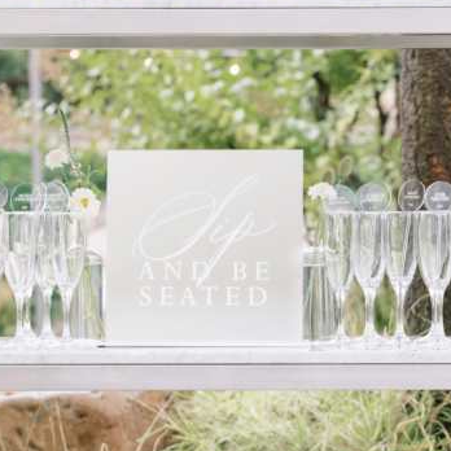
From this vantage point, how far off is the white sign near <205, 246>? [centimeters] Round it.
Its depth is about 192 centimeters.
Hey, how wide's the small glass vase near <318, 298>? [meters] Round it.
I'd estimate 0.05 meters.
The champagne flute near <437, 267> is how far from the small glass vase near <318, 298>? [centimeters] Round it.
It comes to 19 centimeters.
